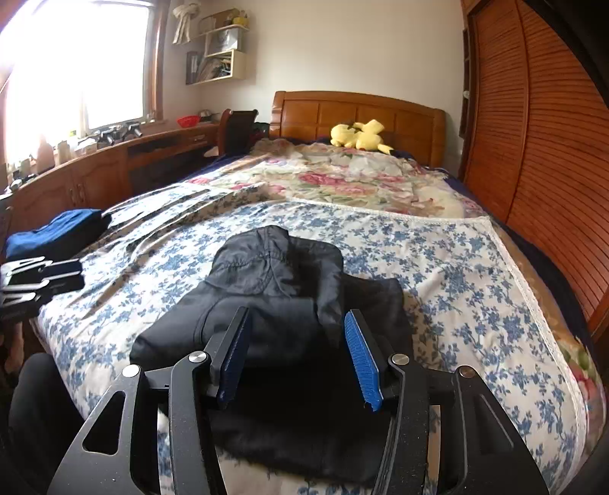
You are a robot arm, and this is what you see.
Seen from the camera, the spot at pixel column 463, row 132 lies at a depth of 136.4 cm.
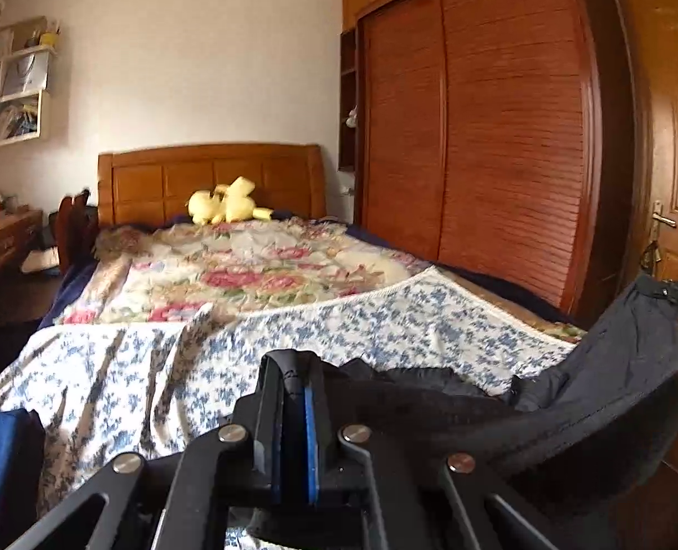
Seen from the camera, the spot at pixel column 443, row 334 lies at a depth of 85.8 cm.
